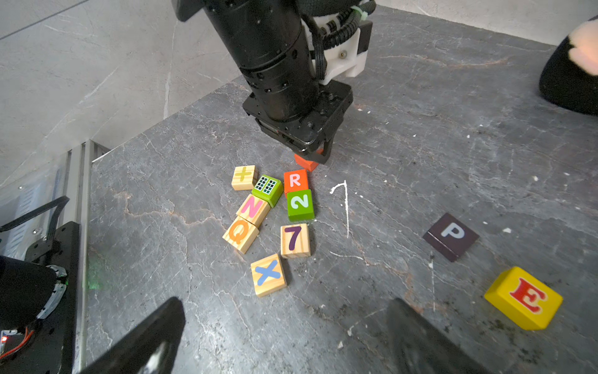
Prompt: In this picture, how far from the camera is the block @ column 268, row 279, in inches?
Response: 8.0 inches.

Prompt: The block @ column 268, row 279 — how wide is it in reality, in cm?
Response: 3.0 centimeters.

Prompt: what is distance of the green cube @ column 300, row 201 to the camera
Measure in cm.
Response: 24.0 centimeters.

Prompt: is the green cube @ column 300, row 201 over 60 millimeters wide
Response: No.

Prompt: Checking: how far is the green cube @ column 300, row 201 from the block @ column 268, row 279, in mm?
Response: 84 millimeters.

